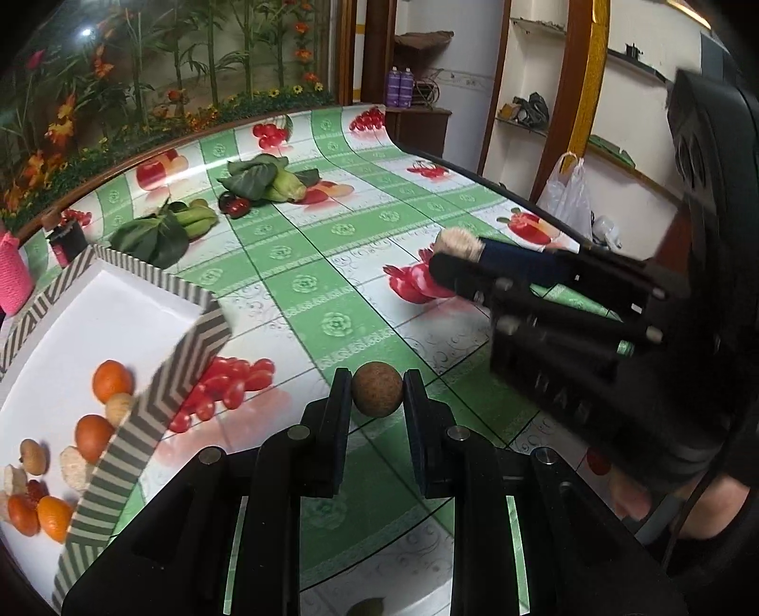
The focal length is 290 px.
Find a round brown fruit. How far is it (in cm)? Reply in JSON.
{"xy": [377, 396], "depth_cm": 11.0}
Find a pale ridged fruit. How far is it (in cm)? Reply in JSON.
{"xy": [458, 240], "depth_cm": 14.6}
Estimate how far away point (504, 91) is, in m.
0.913
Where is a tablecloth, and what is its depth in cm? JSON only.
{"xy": [304, 285], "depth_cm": 22.5}
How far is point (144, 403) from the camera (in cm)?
11.0
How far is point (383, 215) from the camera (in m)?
0.312
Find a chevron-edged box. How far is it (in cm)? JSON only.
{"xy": [176, 384], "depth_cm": 13.5}
